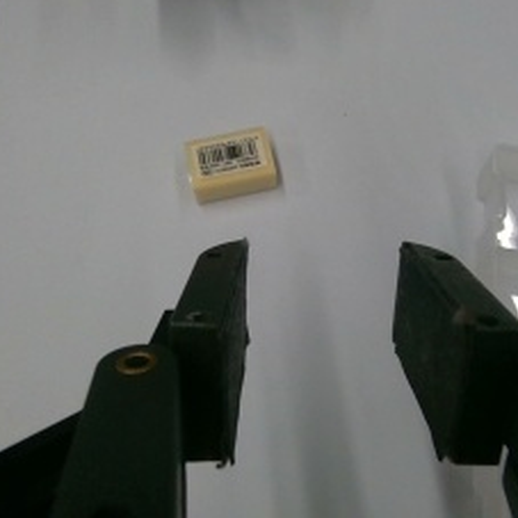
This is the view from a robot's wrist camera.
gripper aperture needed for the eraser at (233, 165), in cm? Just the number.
2.4
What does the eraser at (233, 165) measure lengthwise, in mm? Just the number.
34
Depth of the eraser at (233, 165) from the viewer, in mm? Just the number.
188
